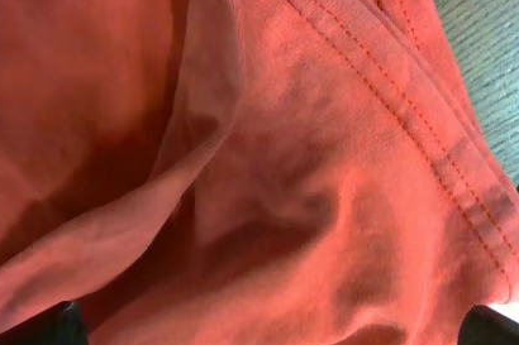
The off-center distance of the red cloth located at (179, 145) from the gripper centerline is 1.3 inches to the left.
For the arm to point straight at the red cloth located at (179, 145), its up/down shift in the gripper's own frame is 0.8 inches up.
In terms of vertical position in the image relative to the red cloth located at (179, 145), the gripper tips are further down.
